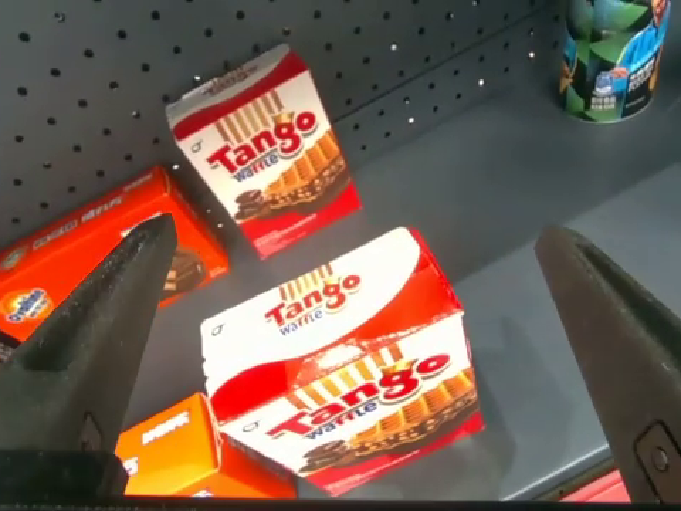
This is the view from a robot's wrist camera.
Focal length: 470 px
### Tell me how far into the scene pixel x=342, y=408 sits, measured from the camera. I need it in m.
approximately 0.192 meters

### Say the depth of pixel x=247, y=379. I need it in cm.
approximately 16.8 centimeters

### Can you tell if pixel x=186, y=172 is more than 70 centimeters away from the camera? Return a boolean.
false

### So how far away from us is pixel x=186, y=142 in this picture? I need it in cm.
approximately 30.0 centimeters

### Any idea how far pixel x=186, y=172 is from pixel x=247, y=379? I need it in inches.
approximately 9.9 inches

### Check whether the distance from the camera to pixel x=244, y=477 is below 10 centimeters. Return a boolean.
false

